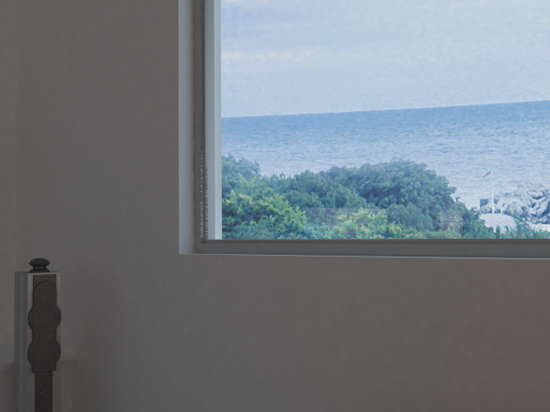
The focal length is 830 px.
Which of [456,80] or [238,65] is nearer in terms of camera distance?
[456,80]

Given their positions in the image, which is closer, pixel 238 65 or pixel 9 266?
pixel 238 65

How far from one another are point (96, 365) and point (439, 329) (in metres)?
2.17

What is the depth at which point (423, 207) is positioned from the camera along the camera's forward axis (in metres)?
3.32

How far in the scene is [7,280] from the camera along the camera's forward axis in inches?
200

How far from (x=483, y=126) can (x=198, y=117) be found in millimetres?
1586

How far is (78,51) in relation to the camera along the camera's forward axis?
186 inches

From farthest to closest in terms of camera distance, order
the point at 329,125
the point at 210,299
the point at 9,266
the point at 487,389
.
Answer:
the point at 9,266
the point at 210,299
the point at 329,125
the point at 487,389

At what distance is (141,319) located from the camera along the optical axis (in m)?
4.30

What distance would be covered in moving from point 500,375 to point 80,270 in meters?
2.57

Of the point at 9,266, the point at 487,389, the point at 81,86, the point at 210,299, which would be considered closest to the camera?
the point at 487,389

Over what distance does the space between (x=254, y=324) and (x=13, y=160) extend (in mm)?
2190

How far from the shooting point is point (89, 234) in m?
4.62

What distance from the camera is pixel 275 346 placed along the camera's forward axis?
12.0ft

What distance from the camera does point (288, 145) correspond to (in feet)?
12.5

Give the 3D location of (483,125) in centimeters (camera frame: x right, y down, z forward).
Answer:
(79, -31, 314)

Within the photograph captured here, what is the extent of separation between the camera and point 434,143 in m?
3.29

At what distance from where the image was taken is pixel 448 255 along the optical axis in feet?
10.5

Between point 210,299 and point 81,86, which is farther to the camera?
point 81,86

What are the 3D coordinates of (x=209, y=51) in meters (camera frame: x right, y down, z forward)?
(-0.33, -0.78, 4.18)

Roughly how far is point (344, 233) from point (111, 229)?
1.48 meters

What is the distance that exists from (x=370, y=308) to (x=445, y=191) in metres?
0.55

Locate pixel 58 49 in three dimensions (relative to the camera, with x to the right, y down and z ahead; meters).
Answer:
(-1.26, -0.92, 4.86)
